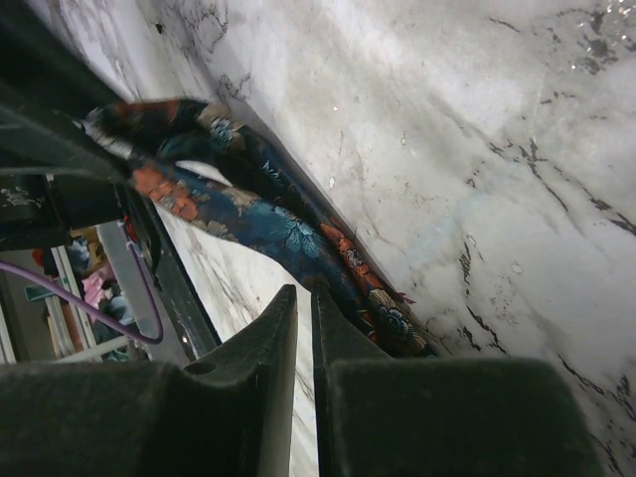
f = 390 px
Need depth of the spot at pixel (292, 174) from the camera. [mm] 143
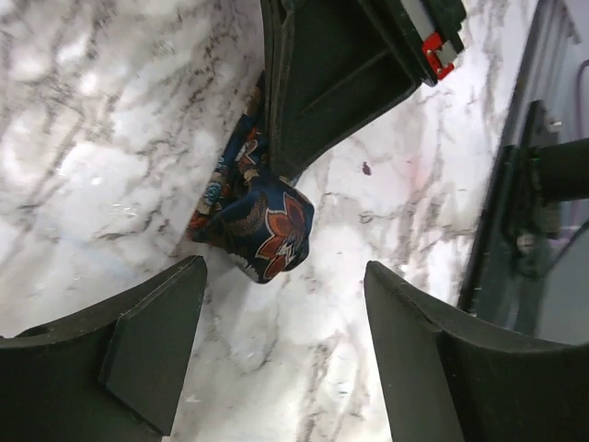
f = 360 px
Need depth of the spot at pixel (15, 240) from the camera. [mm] 129
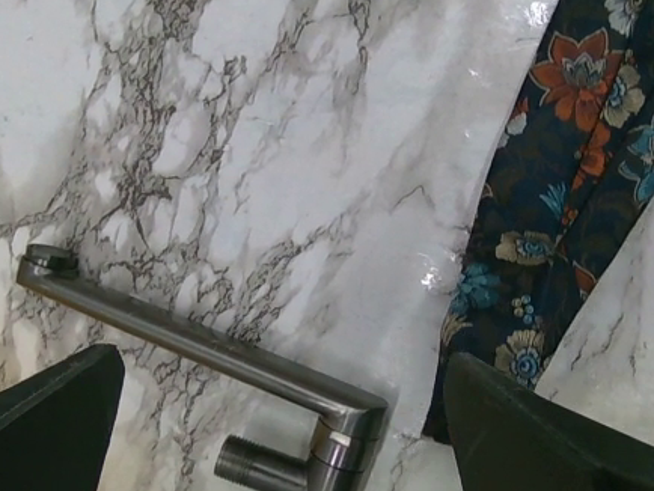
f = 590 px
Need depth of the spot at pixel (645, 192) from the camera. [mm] 231
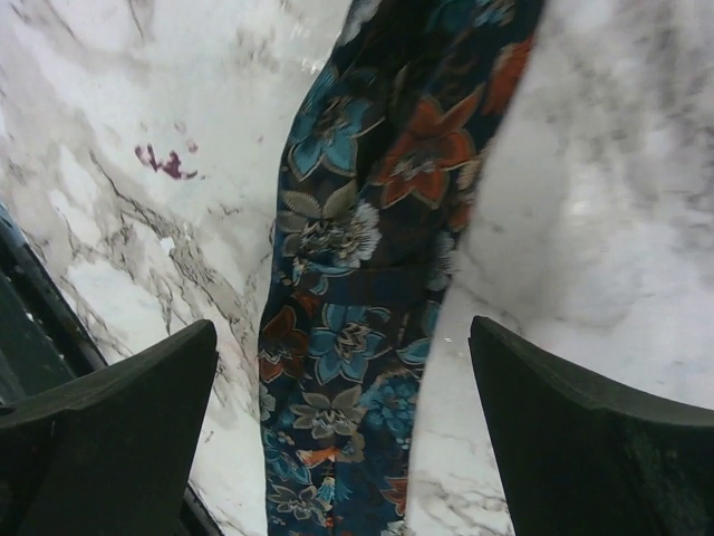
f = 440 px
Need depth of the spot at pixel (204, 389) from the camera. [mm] 136
